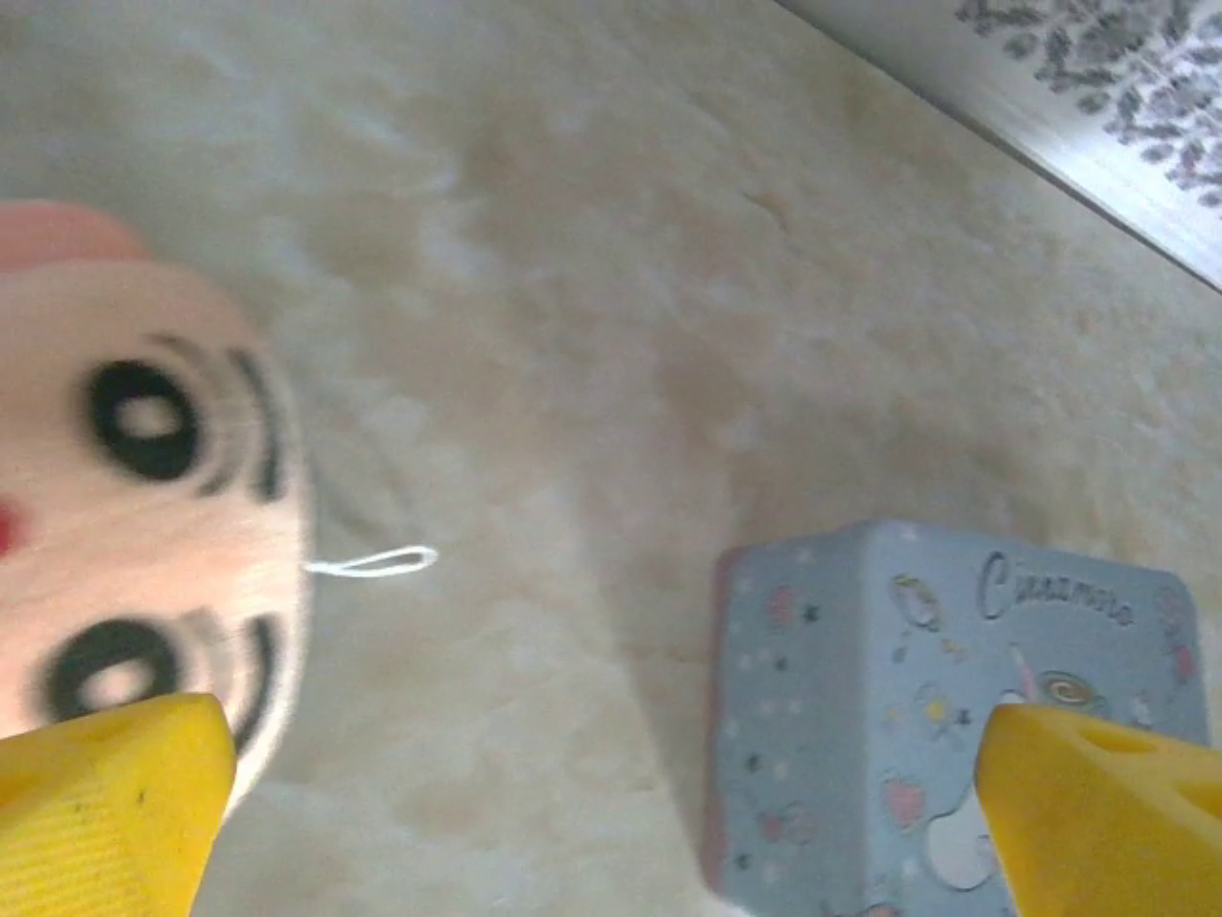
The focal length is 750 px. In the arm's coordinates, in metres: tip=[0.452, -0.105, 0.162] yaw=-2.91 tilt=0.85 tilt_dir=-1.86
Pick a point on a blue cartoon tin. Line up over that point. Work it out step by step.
Blue cartoon tin: at (955, 726)
Spot straight below the gripper: (357, 693)
Offset right in the image ≈ 0.156 m
Offset up in the image ≈ -0.009 m
Image right, in the arm's axes = (cos(yaw), sin(yaw)) = (cos(-2.91), sin(-2.91)) = (-0.973, -0.230)
Image up, in the arm's axes = (-sin(yaw), cos(yaw)) = (0.230, -0.973)
Move = offset right · image right + offset up · image up = 0.156 · (-0.973, -0.230) + (-0.009) · (0.230, -0.973) = (-0.154, -0.027) m
Target = tip + move = (0.452, -0.105) + (-0.154, -0.027) = (0.298, -0.132) m
Distance to move = √((-0.154)² + (-0.027)²) = 0.156 m
Lined up already (within 0.02 m)? 0.156 ≥ 0.02, so no
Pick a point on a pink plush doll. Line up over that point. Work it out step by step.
Pink plush doll: at (153, 516)
Spot straight below the gripper: (357, 693)
Offset right in the image ≈ -0.054 m
Offset up in the image ≈ 0.032 m
Image right, in the arm's axes = (cos(yaw), sin(yaw)) = (cos(-2.91), sin(-2.91)) = (-0.973, -0.230)
Image up, in the arm's axes = (-sin(yaw), cos(yaw)) = (0.230, -0.973)
Move = offset right · image right + offset up · image up = -0.054 · (-0.973, -0.230) + 0.032 · (0.230, -0.973) = (0.060, -0.019) m
Target = tip + move = (0.452, -0.105) + (0.060, -0.019) = (0.512, -0.124) m
Distance to move = √(0.060² + (-0.019)²) = 0.063 m
Lined up already (within 0.02 m)? 0.063 ≥ 0.02, so no
